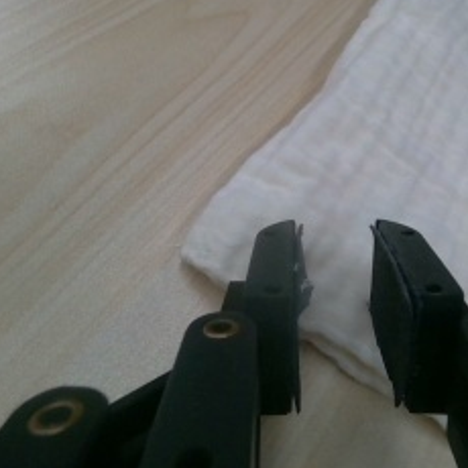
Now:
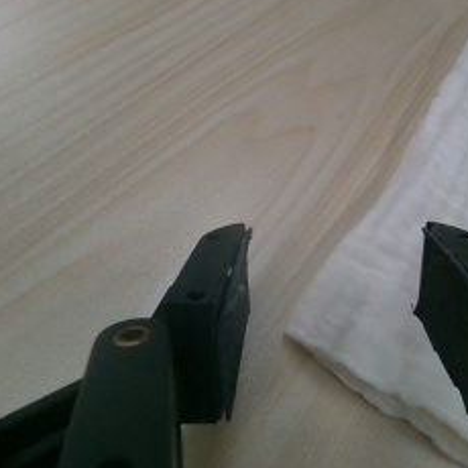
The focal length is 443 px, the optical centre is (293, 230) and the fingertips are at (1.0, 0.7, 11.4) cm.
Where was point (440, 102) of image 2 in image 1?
[368, 23]
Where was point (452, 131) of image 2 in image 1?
[376, 47]
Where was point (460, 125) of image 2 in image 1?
[385, 41]
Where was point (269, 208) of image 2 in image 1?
[196, 77]
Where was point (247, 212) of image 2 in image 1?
[174, 82]
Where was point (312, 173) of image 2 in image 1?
[243, 52]
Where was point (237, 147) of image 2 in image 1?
[170, 25]
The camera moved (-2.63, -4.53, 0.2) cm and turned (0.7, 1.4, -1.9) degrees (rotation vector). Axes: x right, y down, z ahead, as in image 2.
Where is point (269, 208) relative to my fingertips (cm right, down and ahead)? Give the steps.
In image 1: (196, 77)
Lens distortion: small
With the camera's turn undone = (196, 77) rotated by (-0.7, -1.4, 1.9) degrees = (190, 79)
Disparity in y = 79 - 208 = -129 px
Pixels from centre = 79 - 230 = -151 px
Depth = (focal length × move down - pixels from centre × move ahead) / disparity = (443 × (-4.53) - (-151) × 0.2) / (-129) = (-2006.79 - (-30.2)) / (-129) = -1976.59 / (-129) = 15.3 cm
Right of the camera = (x - centre x) × depth / focal length = (269 - 293) × 15.3 / 443 = -0.8 cm
Down from the camera = (y - centre y) × depth / focal length = (208 - 230) × 15.3 / 443 = -0.8 cm
From the fingertips = (right, down, depth) - fingertips = (-0.8, -0.8, 15.3) - (1.0, 0.7, 11.4) = (-1.8, -1.5, 3.9) cm
Would closing now pinch that exact spot? no
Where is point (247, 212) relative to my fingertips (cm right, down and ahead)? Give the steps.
In image 1: (174, 82)
Lens distortion: small
With the camera's turn undone = (174, 82) rotated by (-0.7, -1.4, 1.9) degrees = (168, 83)
Disparity in y = 83 - 212 = -129 px
Pixels from centre = 83 - 230 = -147 px
Depth = (focal length × move down - pixels from centre × move ahead) / disparity = (443 × (-4.53) - (-147) × 0.2) / (-129) = (-2006.79 - (-29.4)) / (-129) = -1977.39 / (-129) = 15.3 cm
Right of the camera = (x - centre x) × depth / focal length = (247 - 293) × 15.3 / 443 = -1.6 cm
Down from the camera = (y - centre y) × depth / focal length = (212 - 230) × 15.3 / 443 = -0.6 cm
From the fingertips = (right, down, depth) - fingertips = (-1.6, -0.6, 15.3) - (1.0, 0.7, 11.4) = (-2.6, -1.3, 3.9) cm
Would closing now pinch that exact spot? no
